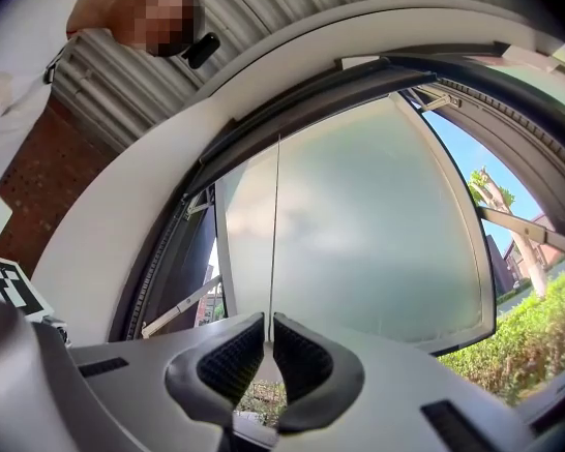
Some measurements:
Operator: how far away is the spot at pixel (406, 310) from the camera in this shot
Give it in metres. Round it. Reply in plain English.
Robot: The depth of the spot at pixel (406, 310) is 0.30 m.
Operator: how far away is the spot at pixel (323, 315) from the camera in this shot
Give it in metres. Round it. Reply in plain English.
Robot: The depth of the spot at pixel (323, 315) is 0.38 m.
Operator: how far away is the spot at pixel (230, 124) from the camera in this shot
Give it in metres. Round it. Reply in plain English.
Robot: The depth of the spot at pixel (230, 124) is 1.09 m.
